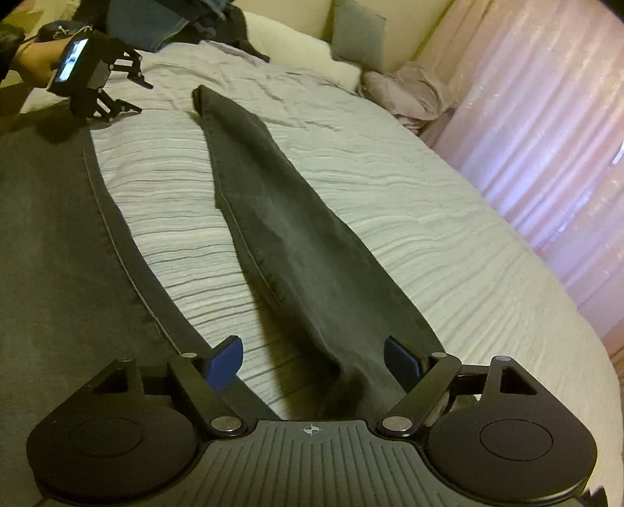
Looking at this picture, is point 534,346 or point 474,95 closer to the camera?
point 534,346

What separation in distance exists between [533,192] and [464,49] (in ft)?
3.599

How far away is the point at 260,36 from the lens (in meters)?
0.886

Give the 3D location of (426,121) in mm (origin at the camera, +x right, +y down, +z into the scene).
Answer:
(762, -990, 1619)

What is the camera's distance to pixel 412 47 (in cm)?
157.2

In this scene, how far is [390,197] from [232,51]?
0.623 m

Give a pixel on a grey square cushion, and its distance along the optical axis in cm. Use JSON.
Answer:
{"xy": [356, 33], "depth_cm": 120.4}

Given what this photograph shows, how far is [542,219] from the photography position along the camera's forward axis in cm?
135.2

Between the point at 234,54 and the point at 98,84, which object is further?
the point at 234,54

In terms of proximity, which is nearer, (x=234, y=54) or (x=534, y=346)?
(x=534, y=346)

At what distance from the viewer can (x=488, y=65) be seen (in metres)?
1.292

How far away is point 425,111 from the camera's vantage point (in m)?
1.562

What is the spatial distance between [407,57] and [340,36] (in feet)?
2.688

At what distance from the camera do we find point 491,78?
1312mm

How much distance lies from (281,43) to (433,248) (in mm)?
1135

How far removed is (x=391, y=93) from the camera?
139.3 cm

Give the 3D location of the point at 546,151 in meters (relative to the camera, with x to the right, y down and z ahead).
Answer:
(1.433, -0.736, 1.220)

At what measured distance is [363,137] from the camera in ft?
2.309
